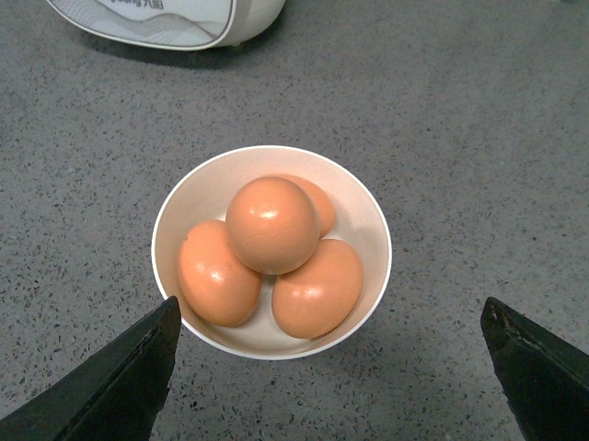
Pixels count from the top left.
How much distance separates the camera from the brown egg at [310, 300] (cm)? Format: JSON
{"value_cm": 17.7}

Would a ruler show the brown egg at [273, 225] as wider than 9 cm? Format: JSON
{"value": false}

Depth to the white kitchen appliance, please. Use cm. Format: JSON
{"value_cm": 27.2}

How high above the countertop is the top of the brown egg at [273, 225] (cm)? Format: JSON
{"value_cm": 8.3}

